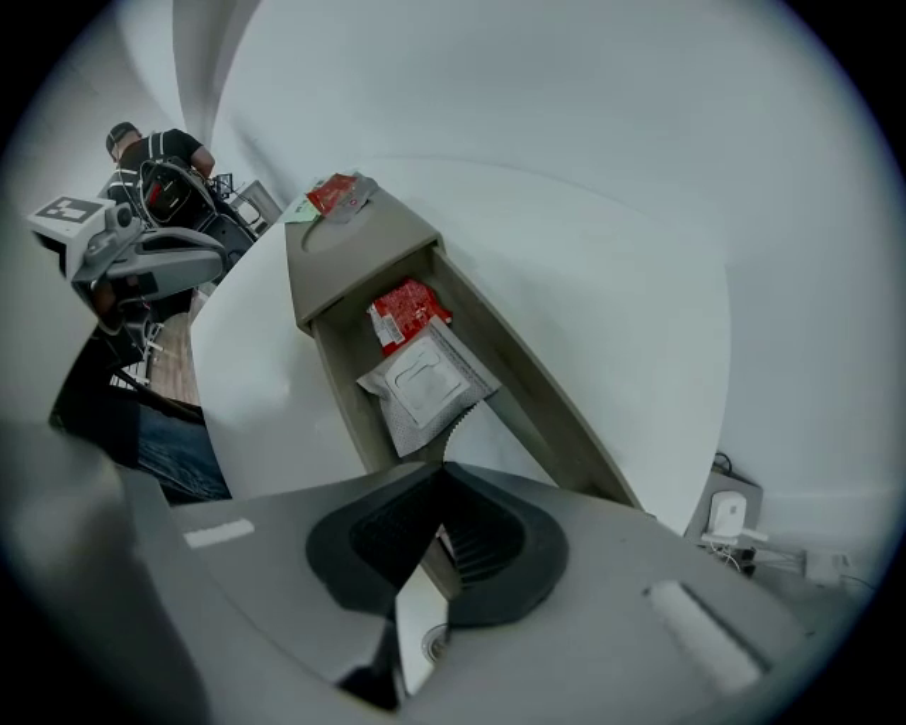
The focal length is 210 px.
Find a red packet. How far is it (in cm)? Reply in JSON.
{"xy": [405, 313], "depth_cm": 16.9}
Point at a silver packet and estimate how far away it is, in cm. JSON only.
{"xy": [422, 380], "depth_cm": 14.7}
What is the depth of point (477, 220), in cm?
23.3
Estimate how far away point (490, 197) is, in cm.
25.0
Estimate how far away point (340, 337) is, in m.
0.166
